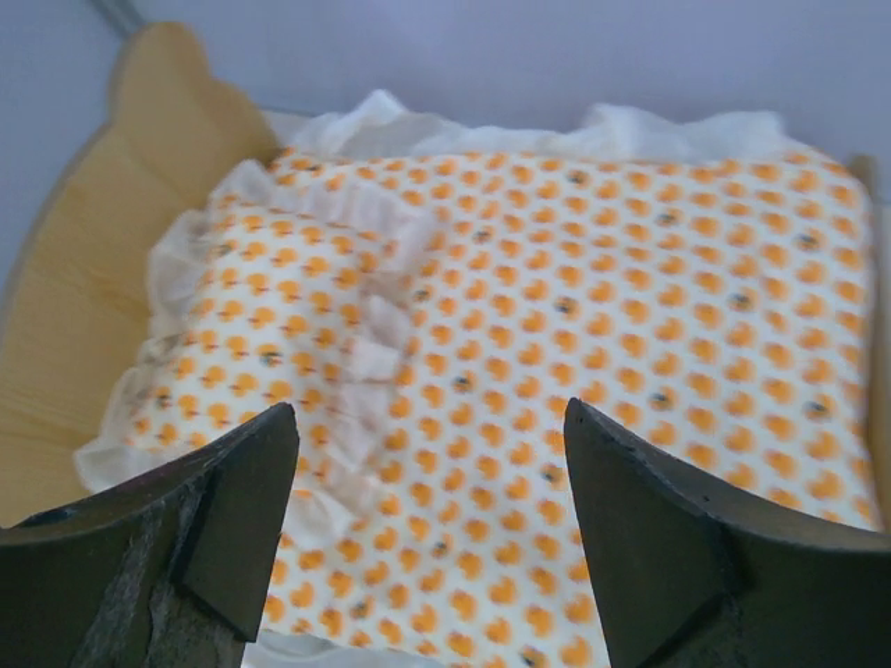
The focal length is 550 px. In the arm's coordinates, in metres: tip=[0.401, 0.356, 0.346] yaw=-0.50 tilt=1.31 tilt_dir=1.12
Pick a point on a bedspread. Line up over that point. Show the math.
Bedspread: pixel (656, 279)
Going straight down, the gripper lands at: (497, 510)
Gap right in the picture ≈ 0.113 m
Gap up in the picture ≈ 0.145 m
Picture right, in the arm's axes = (cos(yaw), sin(yaw)) = (cos(-0.50), sin(-0.50)) = (0.878, -0.479)
Picture up, in the arm's axes = (-sin(yaw), cos(yaw)) = (0.479, 0.878)
Move = gap right × picture right + gap up × picture up = 0.113 × (0.878, -0.479) + 0.145 × (0.479, 0.878) = (0.169, 0.073) m
Target = tip + move = (0.401, 0.356) + (0.169, 0.073) = (0.570, 0.429) m
Distance to move = √(0.169² + 0.073²) = 0.184 m
Already lined up (within 0.02 m)? 0.184 ≥ 0.02, so no
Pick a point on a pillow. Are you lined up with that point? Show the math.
Pillow: pixel (265, 305)
Going straight down, the gripper lands at: (497, 510)
Gap right in the picture ≈ -0.141 m
Gap up in the picture ≈ 0.123 m
Picture right, in the arm's axes = (cos(yaw), sin(yaw)) = (cos(-0.50), sin(-0.50)) = (0.878, -0.479)
Picture up, in the arm's axes = (-sin(yaw), cos(yaw)) = (0.479, 0.878)
Move = gap right × picture right + gap up × picture up = -0.141 × (0.878, -0.479) + 0.123 × (0.479, 0.878) = (-0.065, 0.176) m
Target = tip + move = (0.401, 0.356) + (-0.065, 0.176) = (0.336, 0.532) m
Distance to move = √((-0.065)² + 0.176²) = 0.188 m
Lined up (within 0.02 m)? 0.188 ≥ 0.02, so no
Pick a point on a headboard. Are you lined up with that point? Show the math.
Headboard: pixel (112, 210)
Going straight down, the gripper lands at: (497, 510)
Gap right in the picture ≈ -0.223 m
Gap up in the picture ≈ 0.169 m
Picture right, in the arm's axes = (cos(yaw), sin(yaw)) = (cos(-0.50), sin(-0.50)) = (0.878, -0.479)
Picture up, in the arm's axes = (-sin(yaw), cos(yaw)) = (0.479, 0.878)
Move = gap right × picture right + gap up × picture up = -0.223 × (0.878, -0.479) + 0.169 × (0.479, 0.878) = (-0.115, 0.255) m
Target = tip + move = (0.401, 0.356) + (-0.115, 0.255) = (0.286, 0.611) m
Distance to move = √((-0.115)² + 0.255²) = 0.280 m
Lined up (within 0.02 m)? 0.280 ≥ 0.02, so no
